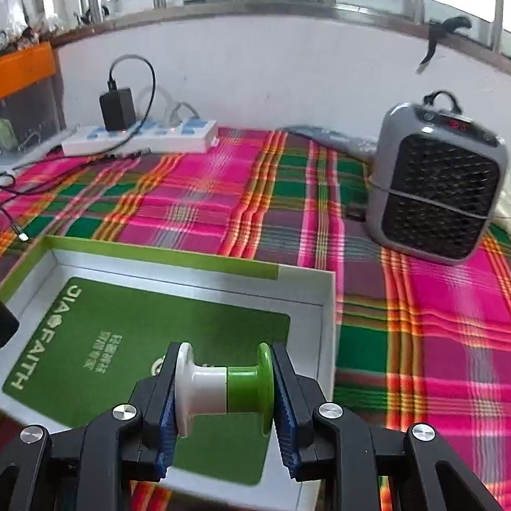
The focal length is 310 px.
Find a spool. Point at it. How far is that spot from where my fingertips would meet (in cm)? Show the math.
Where the fingertips would meet: at (226, 360), depth ≈ 12.9 cm
Spool: at (204, 390), depth ≈ 9.4 cm
Ahead = object depth - fingertip depth = 9.4 - 12.9 = -3.5 cm
Right of the fingertips ≈ -0.7 cm
Down from the fingertips ≈ 0.0 cm
Distance = √(ahead² + right² + down²) = √((-3.5)² + (-0.7)² + 0.0²) = 3.6 cm
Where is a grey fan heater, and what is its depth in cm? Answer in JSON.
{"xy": [438, 167], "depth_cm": 18.4}
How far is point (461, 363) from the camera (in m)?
0.173
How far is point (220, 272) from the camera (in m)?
0.217
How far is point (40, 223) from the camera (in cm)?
31.6
